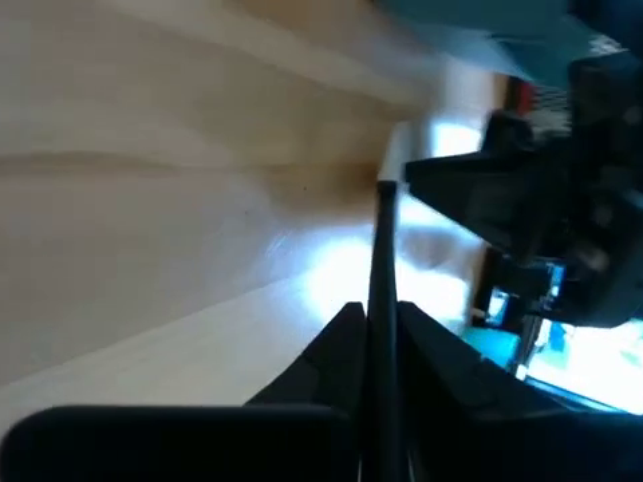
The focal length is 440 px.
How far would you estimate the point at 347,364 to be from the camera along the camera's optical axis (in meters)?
0.07

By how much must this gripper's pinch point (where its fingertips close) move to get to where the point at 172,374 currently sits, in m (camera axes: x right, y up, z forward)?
(-0.062, -0.023, 0.031)

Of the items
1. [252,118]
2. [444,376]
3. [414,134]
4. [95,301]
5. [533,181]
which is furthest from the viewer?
[414,134]

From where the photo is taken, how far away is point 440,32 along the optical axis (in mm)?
226

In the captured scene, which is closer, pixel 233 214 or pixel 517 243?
pixel 233 214

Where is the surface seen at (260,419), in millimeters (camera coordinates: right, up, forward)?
(-5, -14, 35)

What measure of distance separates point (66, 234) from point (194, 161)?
0.04 m

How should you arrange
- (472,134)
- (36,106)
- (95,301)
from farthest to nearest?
1. (472,134)
2. (95,301)
3. (36,106)

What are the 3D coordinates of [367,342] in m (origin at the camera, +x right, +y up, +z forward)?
(0.009, -0.020, 0.083)

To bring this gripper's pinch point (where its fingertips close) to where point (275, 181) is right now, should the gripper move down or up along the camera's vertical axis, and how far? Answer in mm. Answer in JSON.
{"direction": "up", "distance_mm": 42}

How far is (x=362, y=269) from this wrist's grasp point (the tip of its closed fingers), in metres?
0.14

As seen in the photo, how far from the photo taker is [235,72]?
132 mm

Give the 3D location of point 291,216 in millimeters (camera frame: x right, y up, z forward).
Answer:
(-12, 10, 175)

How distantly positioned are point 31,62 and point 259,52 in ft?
0.22

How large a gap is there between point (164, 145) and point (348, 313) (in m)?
0.07

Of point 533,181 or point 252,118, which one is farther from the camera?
point 533,181

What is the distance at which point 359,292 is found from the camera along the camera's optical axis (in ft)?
0.83

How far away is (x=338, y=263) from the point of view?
0.22 meters

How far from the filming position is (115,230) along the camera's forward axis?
11.1 centimetres

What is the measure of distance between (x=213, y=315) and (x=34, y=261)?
0.06 meters

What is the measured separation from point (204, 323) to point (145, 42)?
0.09 m

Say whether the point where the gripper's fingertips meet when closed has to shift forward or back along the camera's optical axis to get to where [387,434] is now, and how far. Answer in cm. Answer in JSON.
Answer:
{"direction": "back", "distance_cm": 3.8}

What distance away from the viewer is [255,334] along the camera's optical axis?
0.572ft

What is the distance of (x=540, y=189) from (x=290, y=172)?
139mm

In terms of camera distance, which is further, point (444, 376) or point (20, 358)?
point (20, 358)

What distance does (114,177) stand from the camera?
107 millimetres

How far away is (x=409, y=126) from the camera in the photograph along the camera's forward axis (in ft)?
0.83
